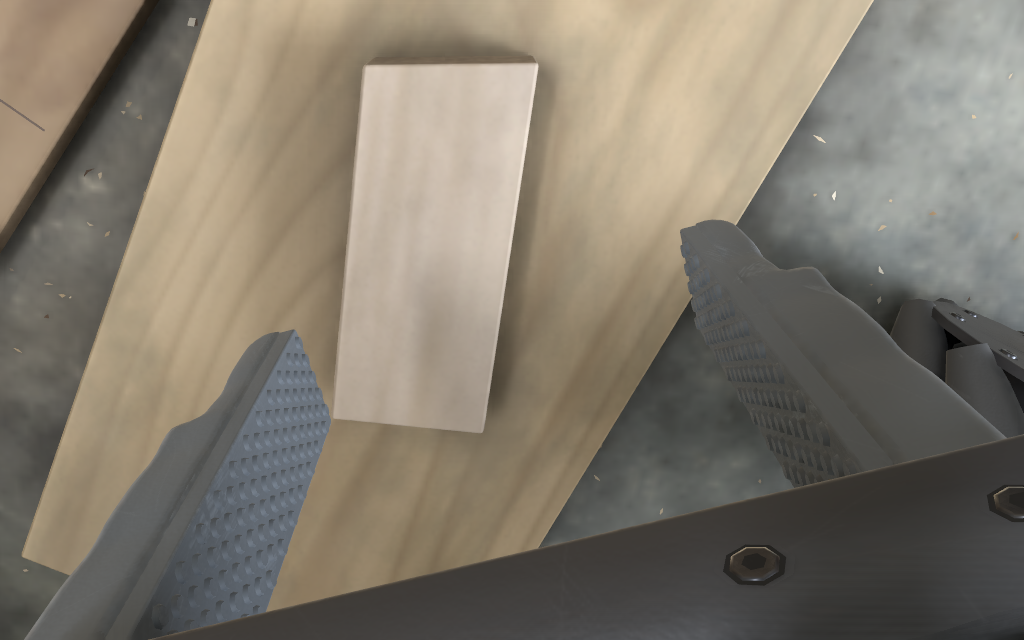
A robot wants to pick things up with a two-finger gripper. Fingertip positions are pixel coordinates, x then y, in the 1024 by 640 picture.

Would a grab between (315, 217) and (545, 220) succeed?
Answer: Yes

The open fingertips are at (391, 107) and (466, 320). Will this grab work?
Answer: No

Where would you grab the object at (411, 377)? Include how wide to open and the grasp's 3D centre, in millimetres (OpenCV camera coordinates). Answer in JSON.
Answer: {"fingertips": [[317, 223], [542, 253]], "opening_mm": 72, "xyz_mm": [-26, -26, 270]}

